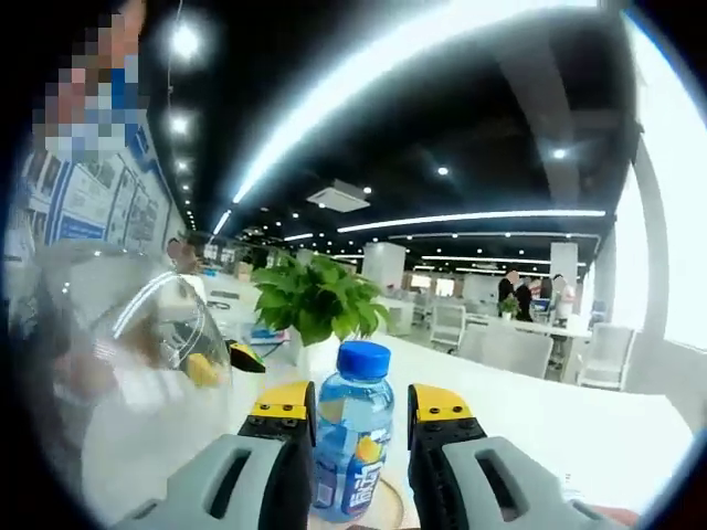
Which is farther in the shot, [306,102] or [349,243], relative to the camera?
[349,243]

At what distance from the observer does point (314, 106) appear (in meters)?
1.950

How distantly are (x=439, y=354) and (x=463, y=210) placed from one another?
11.217 ft

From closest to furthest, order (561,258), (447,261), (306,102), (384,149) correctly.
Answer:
(306,102) → (384,149) → (561,258) → (447,261)

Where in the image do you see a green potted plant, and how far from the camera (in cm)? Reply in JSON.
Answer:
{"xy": [316, 298], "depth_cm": 54.5}

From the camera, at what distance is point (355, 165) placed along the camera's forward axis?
318.0 cm

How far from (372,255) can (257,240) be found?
2834 millimetres

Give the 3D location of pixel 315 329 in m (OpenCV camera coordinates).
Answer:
(-0.116, 0.140, 0.547)

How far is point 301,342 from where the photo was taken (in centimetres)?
59.2

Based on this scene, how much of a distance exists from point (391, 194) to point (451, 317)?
7.398 ft

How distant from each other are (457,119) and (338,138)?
150.4 cm

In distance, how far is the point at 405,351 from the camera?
996 millimetres

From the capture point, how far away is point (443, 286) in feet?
16.723

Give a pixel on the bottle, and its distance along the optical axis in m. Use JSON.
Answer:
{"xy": [352, 442], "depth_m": 0.138}

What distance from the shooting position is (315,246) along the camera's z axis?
565.8 centimetres

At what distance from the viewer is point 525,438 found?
0.966 feet

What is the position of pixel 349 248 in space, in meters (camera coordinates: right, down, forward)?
(-0.335, -0.562, 5.761)

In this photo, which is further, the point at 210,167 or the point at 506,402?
the point at 210,167

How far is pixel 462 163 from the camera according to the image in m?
2.667
